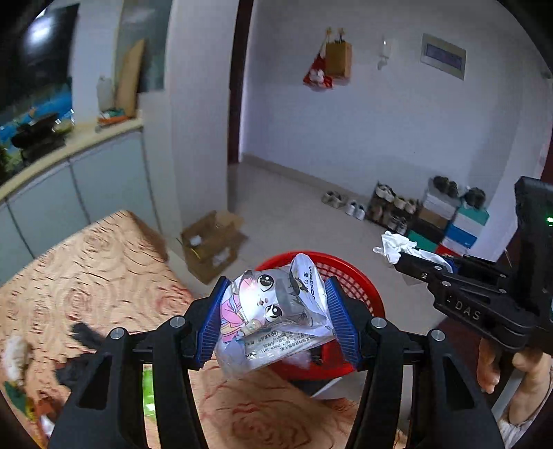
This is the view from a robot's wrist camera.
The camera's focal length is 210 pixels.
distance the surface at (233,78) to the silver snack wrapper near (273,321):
2249 millimetres.
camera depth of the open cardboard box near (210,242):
990 millimetres.
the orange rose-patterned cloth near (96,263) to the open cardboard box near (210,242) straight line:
732 millimetres.
